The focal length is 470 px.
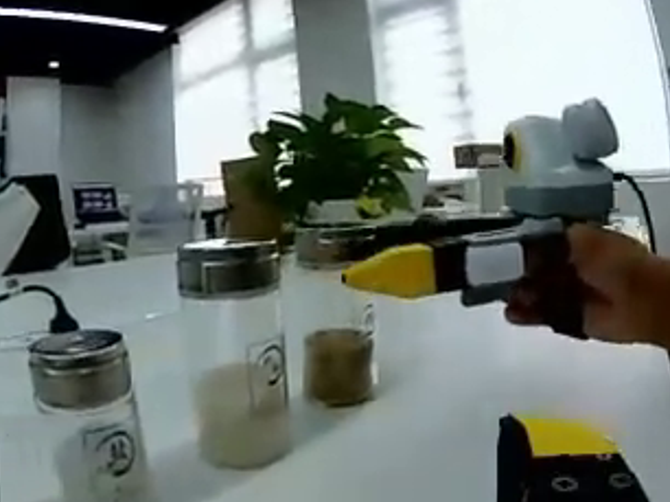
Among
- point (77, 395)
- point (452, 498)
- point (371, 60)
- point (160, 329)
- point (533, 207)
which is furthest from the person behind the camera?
point (371, 60)

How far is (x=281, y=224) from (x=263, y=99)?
2.59m

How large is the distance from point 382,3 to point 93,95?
397.9 centimetres

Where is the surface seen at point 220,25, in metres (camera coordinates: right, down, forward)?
(-0.971, -2.018, 3.659)

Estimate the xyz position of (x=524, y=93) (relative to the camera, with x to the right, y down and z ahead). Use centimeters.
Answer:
(104.8, -81.1, 222.4)

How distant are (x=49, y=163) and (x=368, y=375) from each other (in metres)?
5.27

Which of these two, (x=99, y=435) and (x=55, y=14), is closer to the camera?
(x=99, y=435)

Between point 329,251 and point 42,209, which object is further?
point 42,209

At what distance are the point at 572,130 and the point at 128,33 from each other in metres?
5.34

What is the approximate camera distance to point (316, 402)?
314 millimetres

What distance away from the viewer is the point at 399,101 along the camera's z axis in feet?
8.91

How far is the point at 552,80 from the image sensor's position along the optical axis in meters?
2.11

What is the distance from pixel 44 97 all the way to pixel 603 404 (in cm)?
570.5

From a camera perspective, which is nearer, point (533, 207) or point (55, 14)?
point (533, 207)

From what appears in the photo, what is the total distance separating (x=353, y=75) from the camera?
2.84 metres

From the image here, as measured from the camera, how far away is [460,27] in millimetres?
2375

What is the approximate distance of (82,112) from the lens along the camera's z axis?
186.95 inches

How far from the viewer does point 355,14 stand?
2.76 metres

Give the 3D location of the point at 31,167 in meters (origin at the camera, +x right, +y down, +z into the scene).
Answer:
(-3.308, -0.899, 4.197)

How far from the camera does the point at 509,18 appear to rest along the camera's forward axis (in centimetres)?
218.7

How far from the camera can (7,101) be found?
4.00 m

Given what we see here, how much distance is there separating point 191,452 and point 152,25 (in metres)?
4.29

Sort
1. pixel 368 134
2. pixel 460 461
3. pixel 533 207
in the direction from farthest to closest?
pixel 368 134, pixel 533 207, pixel 460 461
